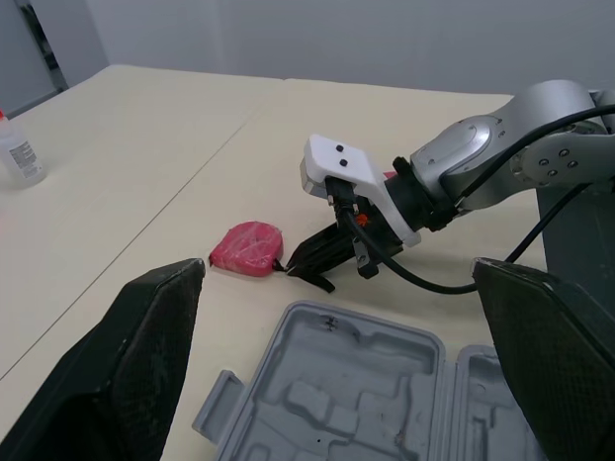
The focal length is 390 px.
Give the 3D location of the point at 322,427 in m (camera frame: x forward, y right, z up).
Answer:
(0.241, 0.010, -0.123)

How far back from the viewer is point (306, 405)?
250mm

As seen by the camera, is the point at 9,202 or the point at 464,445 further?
the point at 9,202

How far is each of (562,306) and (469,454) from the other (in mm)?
194

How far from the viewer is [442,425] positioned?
0.231 metres

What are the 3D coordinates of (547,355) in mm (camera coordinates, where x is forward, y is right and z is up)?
(71, 44, -23)

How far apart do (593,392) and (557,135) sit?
0.678 ft

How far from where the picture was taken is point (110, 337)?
6.2cm

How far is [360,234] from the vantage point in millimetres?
260

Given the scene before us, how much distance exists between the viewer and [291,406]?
251mm

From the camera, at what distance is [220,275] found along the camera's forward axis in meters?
0.353

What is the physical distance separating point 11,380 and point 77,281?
9.8 cm

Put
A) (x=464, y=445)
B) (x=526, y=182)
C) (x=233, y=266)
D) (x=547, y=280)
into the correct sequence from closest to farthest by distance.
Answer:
(x=547, y=280) < (x=464, y=445) < (x=526, y=182) < (x=233, y=266)

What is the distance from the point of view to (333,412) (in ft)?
0.811

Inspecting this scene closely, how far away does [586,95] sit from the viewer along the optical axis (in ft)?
0.769

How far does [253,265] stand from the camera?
13.64 inches

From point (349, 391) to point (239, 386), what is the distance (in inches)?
2.88

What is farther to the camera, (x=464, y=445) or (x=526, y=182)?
(x=526, y=182)

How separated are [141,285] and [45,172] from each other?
1.759 ft

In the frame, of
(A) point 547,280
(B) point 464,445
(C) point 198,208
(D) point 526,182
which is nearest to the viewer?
(A) point 547,280

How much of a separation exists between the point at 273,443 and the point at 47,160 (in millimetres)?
500

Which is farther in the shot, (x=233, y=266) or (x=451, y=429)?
(x=233, y=266)

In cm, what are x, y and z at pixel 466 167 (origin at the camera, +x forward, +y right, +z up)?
(25.6, 10.5, 4.1)
